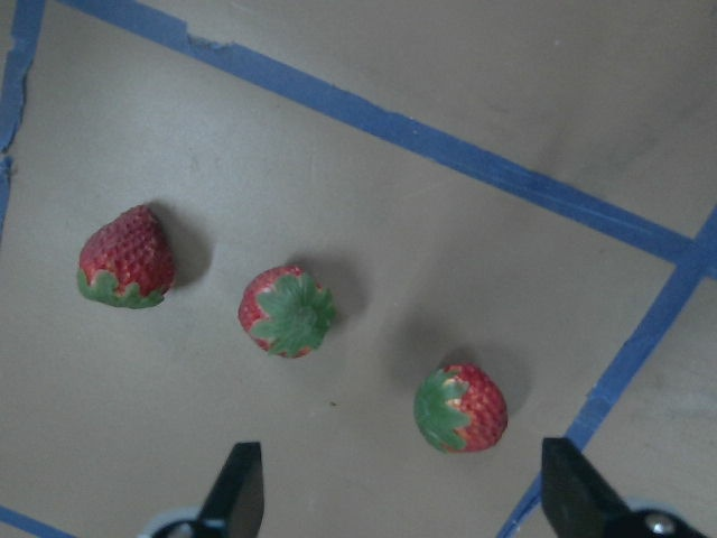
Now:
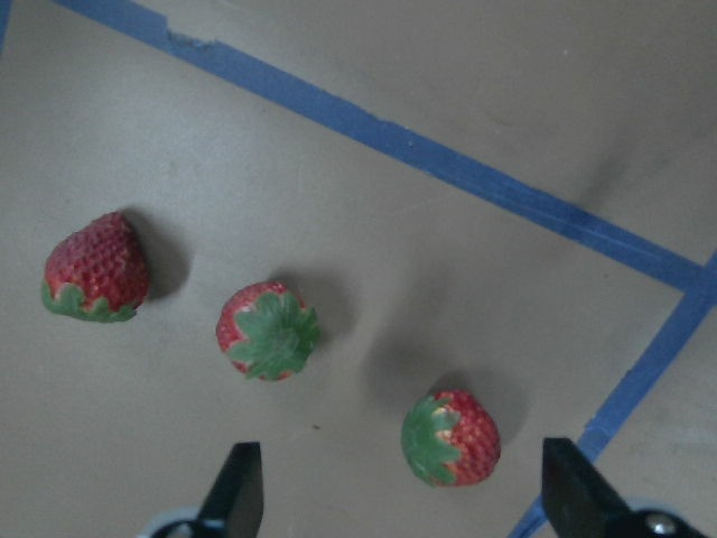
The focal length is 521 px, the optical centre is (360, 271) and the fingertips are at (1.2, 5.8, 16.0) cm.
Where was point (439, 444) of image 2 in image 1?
[450, 411]
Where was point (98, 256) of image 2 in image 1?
[128, 245]
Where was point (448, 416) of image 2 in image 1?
[457, 385]
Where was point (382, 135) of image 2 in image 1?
[388, 125]
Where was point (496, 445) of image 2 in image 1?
[503, 412]
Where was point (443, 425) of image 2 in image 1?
[452, 394]
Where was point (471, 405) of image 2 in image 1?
[478, 376]
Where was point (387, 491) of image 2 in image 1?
[401, 462]
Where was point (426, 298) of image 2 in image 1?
[433, 278]
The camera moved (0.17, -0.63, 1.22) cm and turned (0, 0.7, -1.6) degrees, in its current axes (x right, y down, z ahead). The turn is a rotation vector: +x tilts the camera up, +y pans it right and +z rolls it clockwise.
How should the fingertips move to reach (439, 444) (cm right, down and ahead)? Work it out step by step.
Match in image 1: (450, 411)
Lens distortion: small
Without the rotation = (450, 411) rotated by (0, -0.7, 1.6) degrees = (440, 413)
Disparity in y = 413 - 444 = -31 px
Pixels from centre = 413 - 271 = 142 px
Depth = (focal length · move down - pixels from centre · move ahead) / disparity = (521 · (-0.63) - 142 · 1.22) / (-31) = (-328.23 - 173.24) / (-31) = -501.47 / (-31) = 16.2 cm
Right of the camera = (x - centre x) · depth / focal length = (439 - 360) · 16.2 / 521 = 2.5 cm
Down from the camera = (y - centre y) · depth / focal length = (444 - 271) · 16.2 / 521 = 5.4 cm
From the fingertips = (right, down, depth) - fingertips = (2.5, 5.4, 16.2) - (1.2, 5.8, 16.0) = (1.3, -0.4, 0.2) cm
Between the fingers? yes
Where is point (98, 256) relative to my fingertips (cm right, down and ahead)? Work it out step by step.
Match in image 1: (128, 245)
Lens distortion: small
Without the rotation = (128, 245) rotated by (0, -0.7, 1.6) degrees = (121, 238)
Disparity in x = 121 - 98 = 23 px
Pixels from centre = 121 - 360 = -239 px
Depth = (focal length · move right - pixels from centre · move ahead) / disparity = (521 · 0.17 - (-239) · 1.22) / 23 = (88.57 - (-291.58)) / 23 = 380.15 / 23 = 16.5 cm
Right of the camera = (x - centre x) · depth / focal length = (98 - 360) · 16.5 / 521 = -8.3 cm
Down from the camera = (y - centre y) · depth / focal length = (256 - 271) · 16.5 / 521 = -0.5 cm
From the fingertips = (right, down, depth) - fingertips = (-8.3, -0.5, 16.5) - (1.2, 5.8, 16.0) = (-9.5, -6.3, 0.5) cm
Between the fingers? no
